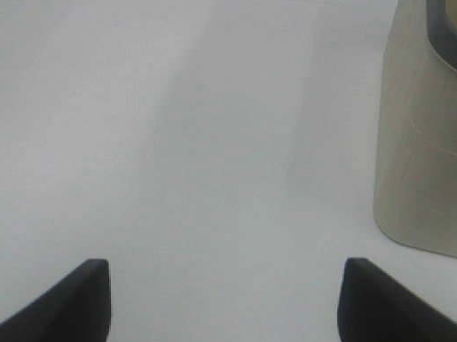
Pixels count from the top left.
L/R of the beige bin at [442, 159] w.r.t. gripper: right
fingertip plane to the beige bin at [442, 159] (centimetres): 19
